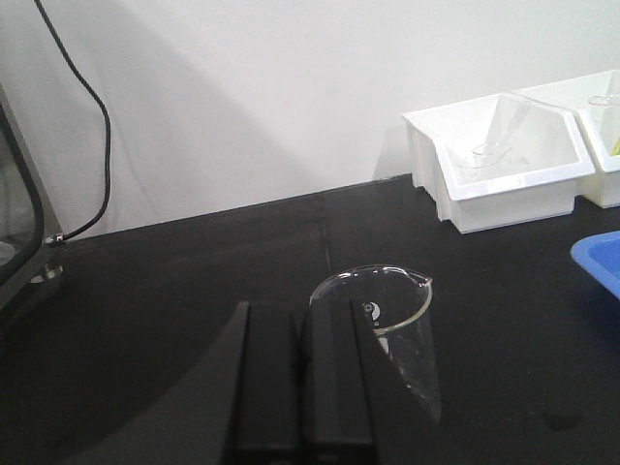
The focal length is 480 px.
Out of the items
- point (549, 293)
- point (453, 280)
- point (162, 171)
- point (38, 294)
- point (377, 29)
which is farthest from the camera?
point (162, 171)

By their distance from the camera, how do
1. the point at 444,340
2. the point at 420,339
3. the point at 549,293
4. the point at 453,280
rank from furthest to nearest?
the point at 453,280
the point at 549,293
the point at 444,340
the point at 420,339

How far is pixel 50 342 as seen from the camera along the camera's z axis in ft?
1.707

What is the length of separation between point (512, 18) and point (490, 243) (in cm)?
39.2

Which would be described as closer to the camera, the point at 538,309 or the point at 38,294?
the point at 538,309

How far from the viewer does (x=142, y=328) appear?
0.506 meters

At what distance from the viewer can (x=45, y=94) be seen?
754 millimetres

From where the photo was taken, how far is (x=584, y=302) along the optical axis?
1.310ft

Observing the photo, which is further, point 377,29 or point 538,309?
point 377,29

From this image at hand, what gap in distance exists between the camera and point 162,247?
0.715 m

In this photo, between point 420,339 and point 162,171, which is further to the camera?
point 162,171

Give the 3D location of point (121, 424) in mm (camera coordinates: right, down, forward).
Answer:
(-143, 167, 378)

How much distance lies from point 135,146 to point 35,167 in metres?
0.149

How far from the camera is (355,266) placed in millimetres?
538

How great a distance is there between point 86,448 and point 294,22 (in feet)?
1.994

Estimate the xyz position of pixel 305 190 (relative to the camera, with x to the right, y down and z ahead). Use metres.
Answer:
(0.006, -0.039, 0.813)

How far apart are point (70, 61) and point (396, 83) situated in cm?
50.6

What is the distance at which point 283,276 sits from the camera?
551mm

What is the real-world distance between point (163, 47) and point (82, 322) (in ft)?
1.396

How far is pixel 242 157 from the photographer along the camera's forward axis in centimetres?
79.4

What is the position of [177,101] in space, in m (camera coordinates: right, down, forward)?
(-0.200, -0.180, 0.763)

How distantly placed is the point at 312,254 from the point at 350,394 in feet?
1.681

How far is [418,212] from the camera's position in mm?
639
